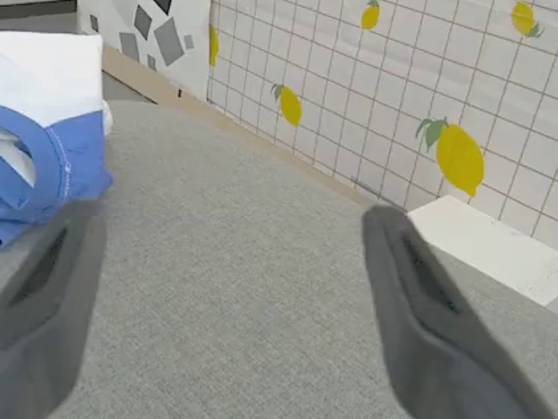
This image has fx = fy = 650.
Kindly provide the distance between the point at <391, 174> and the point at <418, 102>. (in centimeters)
12.8 centimeters
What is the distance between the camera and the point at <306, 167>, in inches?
46.5 inches
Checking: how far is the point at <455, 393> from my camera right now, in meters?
0.080 meters
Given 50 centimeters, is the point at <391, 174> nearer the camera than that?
no
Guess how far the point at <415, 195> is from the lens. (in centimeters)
103.8 centimeters
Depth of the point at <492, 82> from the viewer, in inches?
35.4 inches
